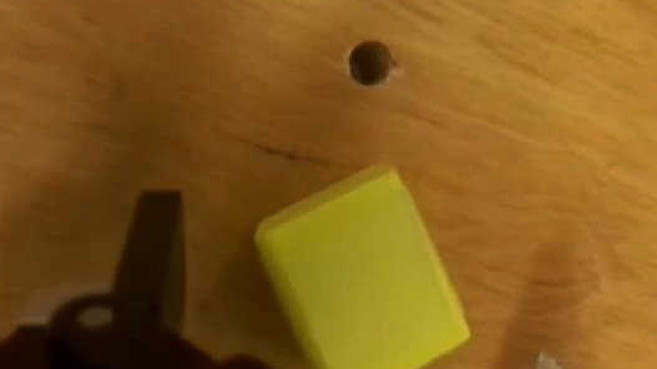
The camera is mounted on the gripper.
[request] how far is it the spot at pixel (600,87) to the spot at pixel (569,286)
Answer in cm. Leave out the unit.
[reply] 4.7
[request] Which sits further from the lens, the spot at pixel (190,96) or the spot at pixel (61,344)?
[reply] spot at pixel (190,96)
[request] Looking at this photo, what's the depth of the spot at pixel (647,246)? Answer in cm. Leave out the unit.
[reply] 22.1
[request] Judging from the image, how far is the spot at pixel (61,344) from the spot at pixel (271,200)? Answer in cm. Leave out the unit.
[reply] 9.6
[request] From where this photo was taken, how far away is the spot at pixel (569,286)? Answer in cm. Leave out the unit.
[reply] 21.6
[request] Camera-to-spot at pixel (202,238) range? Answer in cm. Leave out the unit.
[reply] 19.7
